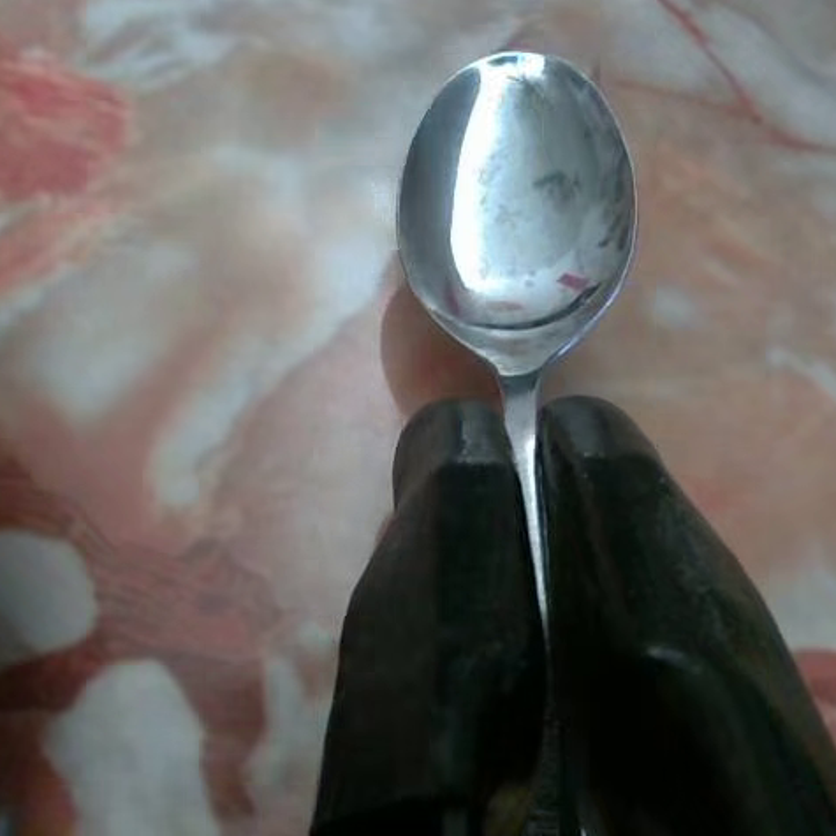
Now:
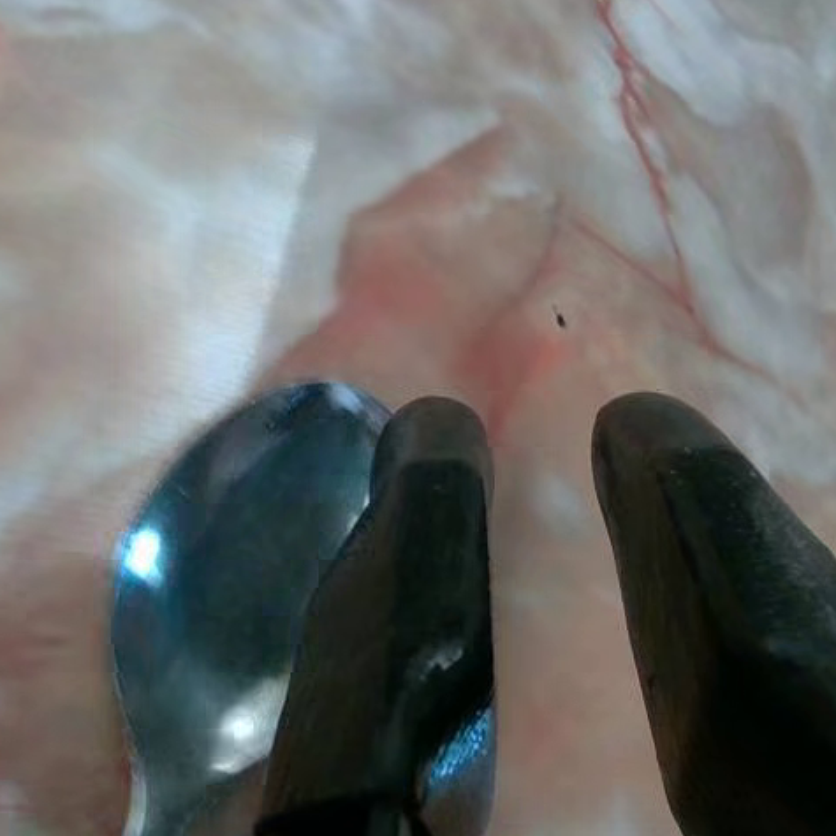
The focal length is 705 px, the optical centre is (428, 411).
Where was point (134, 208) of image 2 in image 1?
[253, 183]
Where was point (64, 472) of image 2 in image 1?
[260, 376]
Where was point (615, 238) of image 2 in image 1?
[661, 82]
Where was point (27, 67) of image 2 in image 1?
[150, 113]
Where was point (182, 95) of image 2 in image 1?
[262, 93]
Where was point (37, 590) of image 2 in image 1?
[266, 459]
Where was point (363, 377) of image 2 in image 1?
hidden
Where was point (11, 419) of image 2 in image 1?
[213, 349]
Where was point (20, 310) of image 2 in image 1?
[196, 275]
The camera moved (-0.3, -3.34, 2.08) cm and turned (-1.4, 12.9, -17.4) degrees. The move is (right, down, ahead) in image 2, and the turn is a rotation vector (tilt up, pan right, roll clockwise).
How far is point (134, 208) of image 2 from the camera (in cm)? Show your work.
Same point in image 1: (253, 183)
Lens distortion: small
With the camera's turn undone = (253, 183) rotated by (1.4, -12.9, 17.4) degrees = (160, 75)
Parallax in y = 75 - 208 = -133 px
Pixels from centre = 75 - 411 = -336 px
Depth = (focal length * move down - pixels from centre * move ahead) / parallax = (705 * (-3.34) - (-336) * 2.08) / (-133) = (-2354.7 - (-698.88)) / (-133) = -1655.82 / (-133) = 12.4 cm
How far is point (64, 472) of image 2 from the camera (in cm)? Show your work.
Same point in image 1: (260, 376)
Lens distortion: small
With the camera's turn undone = (260, 376) rotated by (1.4, -12.9, 17.4) degrees = (105, 277)
Parallax in y = 277 - 472 = -195 px
Pixels from centre = 277 - 411 = -134 px
Depth = (focal length * move down - pixels from centre * move ahead) / parallax = (705 * (-3.34) - (-134) * 2.08) / (-195) = (-2354.7 - (-278.72)) / (-195) = -2075.98 / (-195) = 10.6 cm
